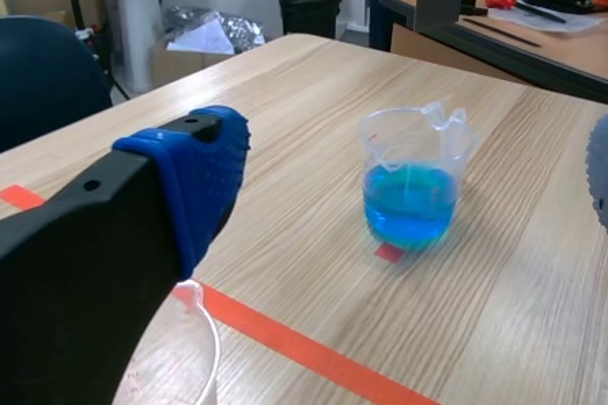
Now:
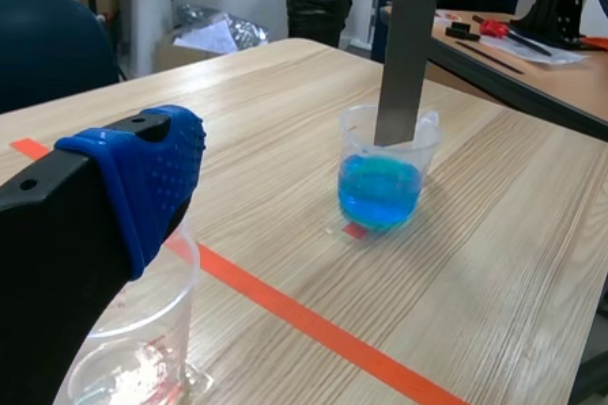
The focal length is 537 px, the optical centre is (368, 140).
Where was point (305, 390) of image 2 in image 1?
out of view
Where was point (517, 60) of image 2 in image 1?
[531, 32]
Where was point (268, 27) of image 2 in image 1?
[262, 21]
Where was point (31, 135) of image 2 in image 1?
[20, 181]
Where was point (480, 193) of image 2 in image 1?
[519, 190]
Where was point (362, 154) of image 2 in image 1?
[386, 164]
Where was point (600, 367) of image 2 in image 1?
out of view
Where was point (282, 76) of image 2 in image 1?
[284, 79]
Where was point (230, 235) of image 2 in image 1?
[251, 277]
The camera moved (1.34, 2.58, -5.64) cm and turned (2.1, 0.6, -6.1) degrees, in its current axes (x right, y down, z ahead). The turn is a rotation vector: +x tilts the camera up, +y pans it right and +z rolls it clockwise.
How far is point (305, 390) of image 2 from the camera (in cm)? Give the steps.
Same point in image 1: out of view, so can't triangulate
Depth ≈ 32.8 cm
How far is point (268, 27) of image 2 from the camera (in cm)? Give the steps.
Same point in image 1: (262, 21)
Lens distortion: small
Corrected for the turn = (262, 21) rotated by (-2.1, -0.6, 6.1) degrees = (269, 30)
Shift in y = 30 − 27 = 3 px, too small to triangulate
Depth ≈ 290.2 cm
